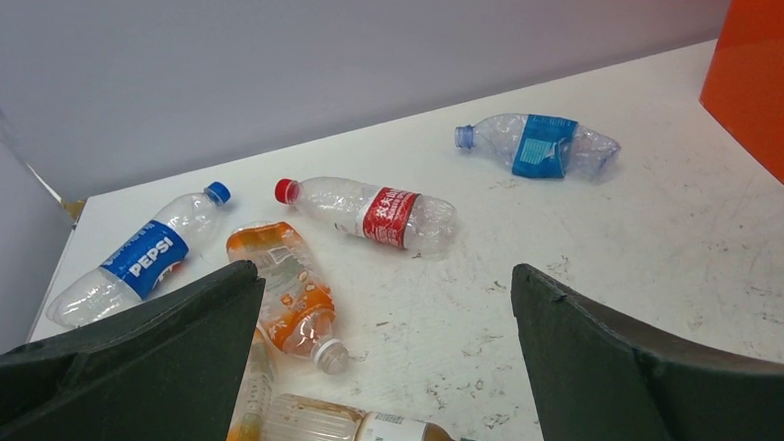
how far left or right do the fingers have to go to be in line with the blue-capped Pepsi bottle at pixel <139, 256>
Reply in plain English. 28.5 centimetres left to line up with the blue-capped Pepsi bottle at pixel <139, 256>.
If the gripper moves 30 centimetres in the direction it points, is it still short of the blue-capped Pepsi bottle at pixel <139, 256>, or not? (yes/no) No.
